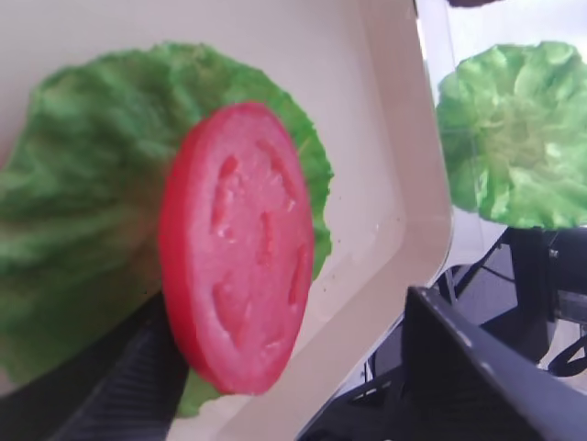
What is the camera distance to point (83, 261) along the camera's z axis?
0.363ft

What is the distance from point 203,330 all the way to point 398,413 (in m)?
0.435

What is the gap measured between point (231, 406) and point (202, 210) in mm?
130

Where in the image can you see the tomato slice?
(239,286)

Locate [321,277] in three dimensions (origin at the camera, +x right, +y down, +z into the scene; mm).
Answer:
(13, 37, 217)

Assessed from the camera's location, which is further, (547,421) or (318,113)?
(318,113)

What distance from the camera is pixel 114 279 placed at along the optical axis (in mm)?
116

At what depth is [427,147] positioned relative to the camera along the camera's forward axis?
233mm

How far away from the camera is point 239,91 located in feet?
0.467

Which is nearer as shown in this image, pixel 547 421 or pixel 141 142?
pixel 547 421

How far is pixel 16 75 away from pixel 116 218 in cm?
5.0

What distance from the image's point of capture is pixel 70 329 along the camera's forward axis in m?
0.111

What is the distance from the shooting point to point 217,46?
0.539 ft

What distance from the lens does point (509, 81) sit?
9.57 inches

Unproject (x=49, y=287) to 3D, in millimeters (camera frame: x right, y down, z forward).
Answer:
(-58, 20, 107)

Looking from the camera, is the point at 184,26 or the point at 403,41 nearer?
the point at 184,26

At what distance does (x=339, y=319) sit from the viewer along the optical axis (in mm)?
223
